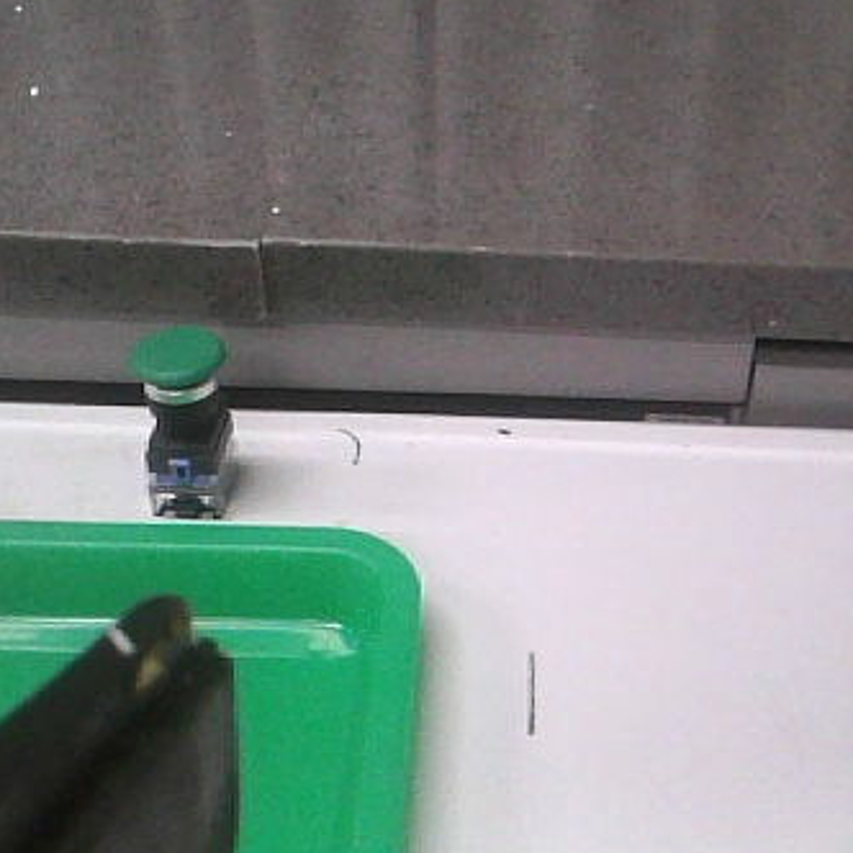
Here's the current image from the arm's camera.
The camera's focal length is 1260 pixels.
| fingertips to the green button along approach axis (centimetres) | 37.2 |
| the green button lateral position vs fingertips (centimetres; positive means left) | 14.3 |
